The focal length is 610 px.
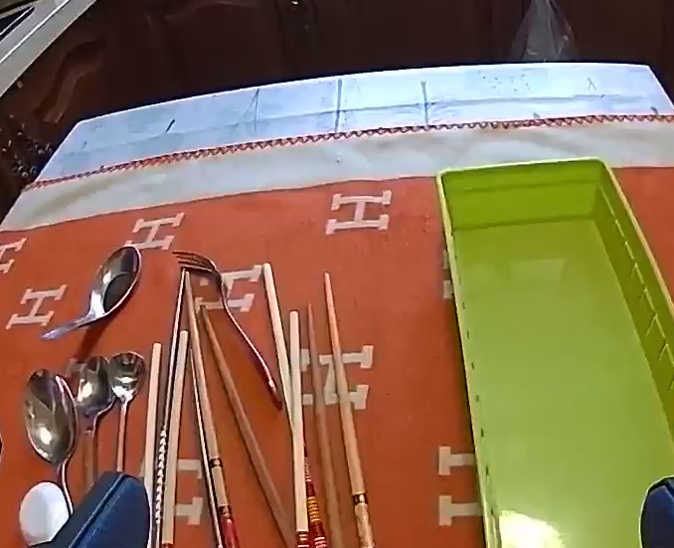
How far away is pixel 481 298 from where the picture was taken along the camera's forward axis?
0.38m

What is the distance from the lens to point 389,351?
0.36 meters

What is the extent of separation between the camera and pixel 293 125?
1.801ft

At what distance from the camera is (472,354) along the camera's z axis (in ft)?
1.16

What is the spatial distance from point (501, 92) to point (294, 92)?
206 mm

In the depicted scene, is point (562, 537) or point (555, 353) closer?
point (562, 537)

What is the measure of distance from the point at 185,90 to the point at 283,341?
0.91 meters

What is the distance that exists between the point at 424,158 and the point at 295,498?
0.29 meters

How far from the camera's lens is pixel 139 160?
56.0cm

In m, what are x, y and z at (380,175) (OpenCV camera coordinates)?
(0.033, -0.077, 0.473)

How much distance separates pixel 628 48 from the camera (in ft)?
3.31

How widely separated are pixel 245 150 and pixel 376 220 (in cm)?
16.4

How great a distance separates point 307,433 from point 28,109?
717 millimetres

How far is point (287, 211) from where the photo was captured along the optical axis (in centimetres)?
45.9

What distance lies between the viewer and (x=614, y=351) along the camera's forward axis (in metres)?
0.34

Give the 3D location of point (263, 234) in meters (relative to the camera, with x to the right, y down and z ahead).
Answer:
(-0.054, -0.029, 0.445)

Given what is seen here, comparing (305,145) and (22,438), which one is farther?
(305,145)

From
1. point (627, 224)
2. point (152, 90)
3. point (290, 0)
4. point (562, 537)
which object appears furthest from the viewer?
point (152, 90)

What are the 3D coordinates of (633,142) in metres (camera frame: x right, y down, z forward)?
(0.245, -0.113, 0.460)

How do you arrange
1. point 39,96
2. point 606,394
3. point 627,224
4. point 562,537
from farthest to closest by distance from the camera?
point 39,96
point 627,224
point 606,394
point 562,537

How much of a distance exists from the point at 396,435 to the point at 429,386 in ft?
0.12

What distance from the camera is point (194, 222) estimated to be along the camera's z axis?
0.47 metres

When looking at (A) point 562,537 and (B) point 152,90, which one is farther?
(B) point 152,90
